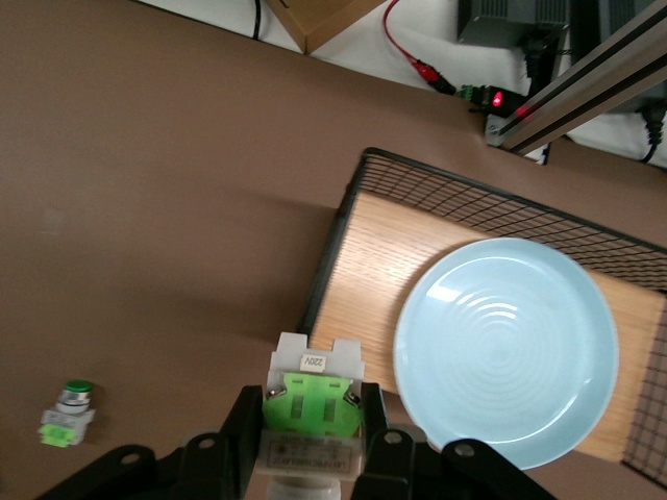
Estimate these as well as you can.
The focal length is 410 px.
<question>Suppose someone at the camera is told the red button at pixel (312, 408) is leftward of the green-capped switch. Were they told the truth?</question>
<answer>No.</answer>
<question>Which half of the frame is the worse place to drop a tool that must not touch the green-capped switch, right or left?</question>
<answer>Left.</answer>
<question>If the gripper traveled in a straight line from the camera to each object, which trip would be longer, the green-capped switch or the red button at pixel (312, 408)?</question>
<answer>The green-capped switch.</answer>
<question>In a depth map coloured red for near and blue for far, would the green-capped switch be redder than the red button at pixel (312, 408)?</question>
<answer>No.</answer>
